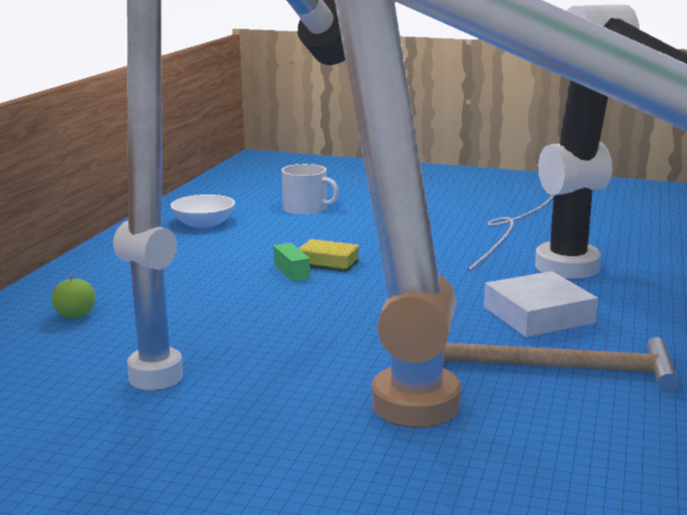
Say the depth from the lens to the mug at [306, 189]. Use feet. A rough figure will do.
The mug at [306, 189] lies at roughly 6 ft from the camera.
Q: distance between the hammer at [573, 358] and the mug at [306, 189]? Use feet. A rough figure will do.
The hammer at [573, 358] and the mug at [306, 189] sit about 3 ft from each other.
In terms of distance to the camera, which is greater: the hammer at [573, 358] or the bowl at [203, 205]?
Looking at the hammer at [573, 358] and the bowl at [203, 205], the one further back is the bowl.
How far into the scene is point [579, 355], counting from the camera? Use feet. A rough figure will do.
The range from the camera to point [579, 355] is 4 ft.
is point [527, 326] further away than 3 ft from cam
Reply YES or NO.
YES.
